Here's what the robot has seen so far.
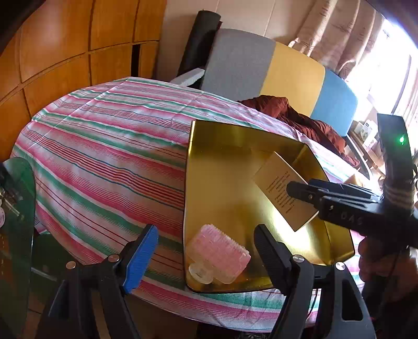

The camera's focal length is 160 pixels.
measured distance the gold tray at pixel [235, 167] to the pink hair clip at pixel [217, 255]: 18 centimeters.
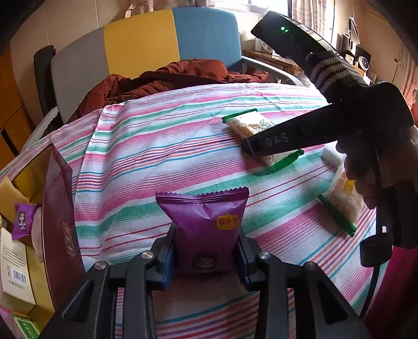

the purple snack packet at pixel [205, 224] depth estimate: 9 centimeters.
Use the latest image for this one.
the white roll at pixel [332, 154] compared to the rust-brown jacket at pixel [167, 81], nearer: The white roll.
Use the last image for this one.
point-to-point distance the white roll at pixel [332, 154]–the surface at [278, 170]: 10 centimeters.
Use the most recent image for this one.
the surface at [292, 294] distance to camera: 9 centimeters.
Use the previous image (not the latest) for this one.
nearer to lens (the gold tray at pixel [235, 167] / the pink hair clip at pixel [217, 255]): The pink hair clip.
